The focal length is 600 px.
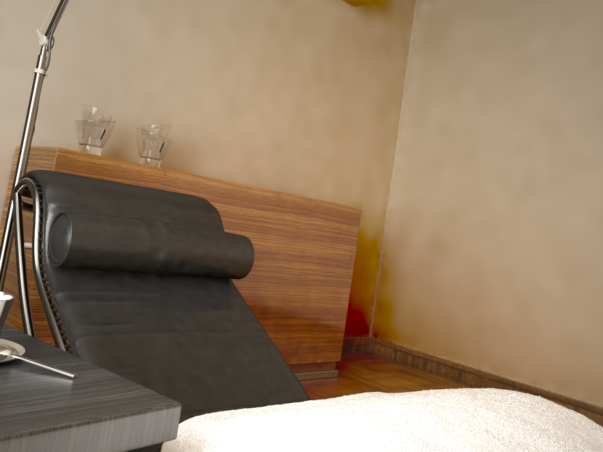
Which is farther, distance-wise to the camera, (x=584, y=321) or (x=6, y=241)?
(x=584, y=321)

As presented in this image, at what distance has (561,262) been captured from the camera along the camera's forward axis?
3274mm

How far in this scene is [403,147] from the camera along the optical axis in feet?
13.4

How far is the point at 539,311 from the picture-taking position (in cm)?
334

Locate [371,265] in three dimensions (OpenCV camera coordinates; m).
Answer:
(0.46, 0.26, 4.07)

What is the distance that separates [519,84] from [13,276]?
2876mm

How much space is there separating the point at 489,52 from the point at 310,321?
202cm

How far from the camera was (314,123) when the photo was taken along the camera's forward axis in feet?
11.7

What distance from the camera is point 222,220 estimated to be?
8.61 feet

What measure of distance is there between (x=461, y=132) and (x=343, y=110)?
0.76 m

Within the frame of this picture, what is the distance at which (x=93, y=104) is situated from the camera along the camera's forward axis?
2.61 meters

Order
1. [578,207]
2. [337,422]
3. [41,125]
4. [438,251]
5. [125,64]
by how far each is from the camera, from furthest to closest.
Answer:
[438,251] → [578,207] → [125,64] → [41,125] → [337,422]

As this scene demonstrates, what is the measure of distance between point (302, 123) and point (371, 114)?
2.08ft

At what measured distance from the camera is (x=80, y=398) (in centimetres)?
72

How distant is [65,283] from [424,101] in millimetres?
3078

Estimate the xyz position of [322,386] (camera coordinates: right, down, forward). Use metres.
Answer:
(0.10, 0.78, 3.03)

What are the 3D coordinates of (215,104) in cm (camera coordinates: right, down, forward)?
(-44, -63, 306)

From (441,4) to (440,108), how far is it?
2.41 feet

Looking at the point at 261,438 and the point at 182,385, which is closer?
the point at 261,438

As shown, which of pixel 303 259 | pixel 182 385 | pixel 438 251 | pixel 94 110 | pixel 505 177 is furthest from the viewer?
pixel 438 251

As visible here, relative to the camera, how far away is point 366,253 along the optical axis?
13.2 feet

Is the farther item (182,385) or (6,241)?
(6,241)

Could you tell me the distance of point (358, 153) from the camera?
3.86 m
